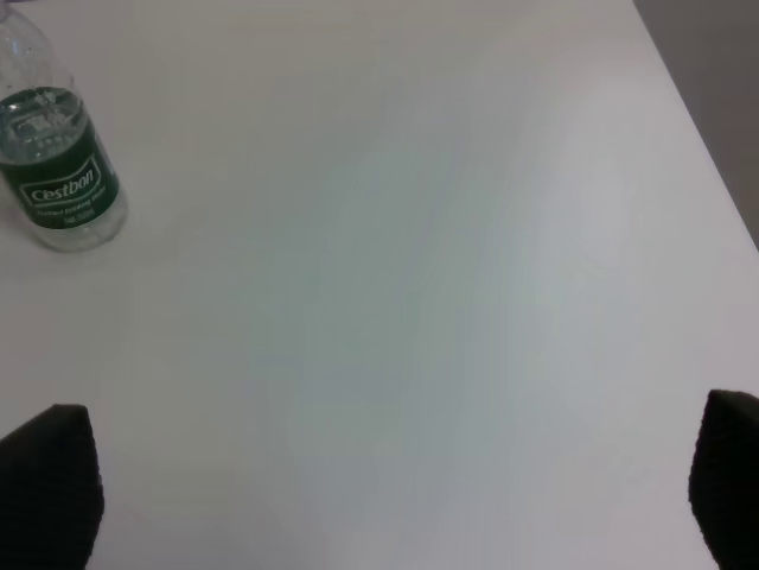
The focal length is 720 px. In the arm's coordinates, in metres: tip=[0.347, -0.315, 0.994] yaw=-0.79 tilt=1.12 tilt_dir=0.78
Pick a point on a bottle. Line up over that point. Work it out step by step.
Bottle: at (56, 169)
Spot straight below the gripper: below the picture
Error right in the picture ≈ -0.125 m
Error up in the picture ≈ 0.168 m
Picture right, in the arm's axes = (cos(yaw), sin(yaw)) = (cos(-0.79), sin(-0.79)) = (0.704, -0.710)
Picture up, in the arm's axes = (-sin(yaw), cos(yaw)) = (0.710, 0.704)
Move = error right × picture right + error up × picture up = -0.125 × (0.704, -0.710) + 0.168 × (0.710, 0.704) = (0.031, 0.207) m
Goal = tip + move = (0.347, -0.315) + (0.031, 0.207) = (0.378, -0.108) m
Length of the move = √(0.031² + 0.207²) = 0.209 m
Lined up to begin with (within 0.02 m)? 0.209 ≥ 0.02, so no
